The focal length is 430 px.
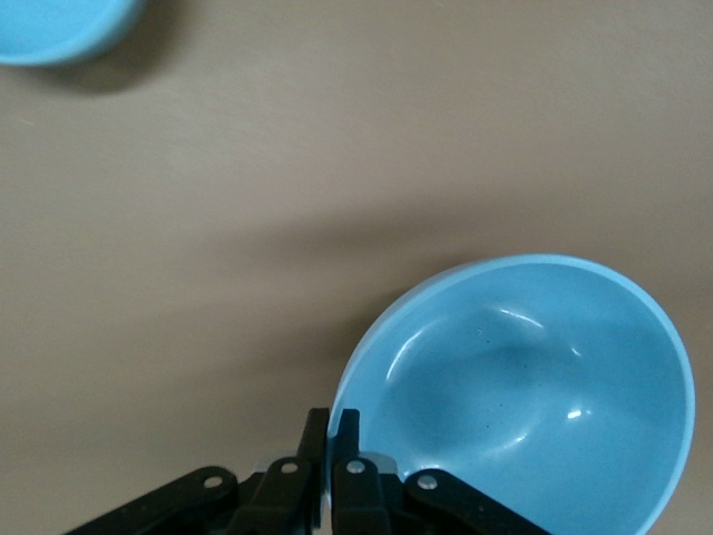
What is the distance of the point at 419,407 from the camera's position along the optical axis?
0.585 ft

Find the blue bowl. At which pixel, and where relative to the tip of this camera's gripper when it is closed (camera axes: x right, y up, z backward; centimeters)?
(525, 390), offset (7.9, 1.3, -1.4)

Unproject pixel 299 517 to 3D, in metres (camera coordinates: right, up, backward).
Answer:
(-0.015, -0.059, -0.104)

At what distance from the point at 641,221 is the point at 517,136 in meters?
0.122

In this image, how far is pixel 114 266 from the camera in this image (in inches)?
11.36

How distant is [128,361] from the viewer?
30.5 centimetres

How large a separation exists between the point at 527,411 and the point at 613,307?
62 millimetres

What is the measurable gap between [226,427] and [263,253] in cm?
13.7

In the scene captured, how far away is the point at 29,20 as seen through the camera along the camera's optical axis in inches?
9.54

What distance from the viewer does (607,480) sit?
162 millimetres

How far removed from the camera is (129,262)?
0.289 metres

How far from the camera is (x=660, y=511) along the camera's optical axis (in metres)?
0.151

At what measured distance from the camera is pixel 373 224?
30.4 cm

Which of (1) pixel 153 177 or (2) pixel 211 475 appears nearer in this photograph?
(2) pixel 211 475

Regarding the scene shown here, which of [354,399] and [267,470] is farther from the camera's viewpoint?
[354,399]

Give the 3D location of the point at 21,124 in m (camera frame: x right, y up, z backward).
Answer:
(-0.207, 0.091, -0.262)

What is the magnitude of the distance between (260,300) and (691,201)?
1.097 feet

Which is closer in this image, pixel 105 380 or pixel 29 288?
pixel 29 288
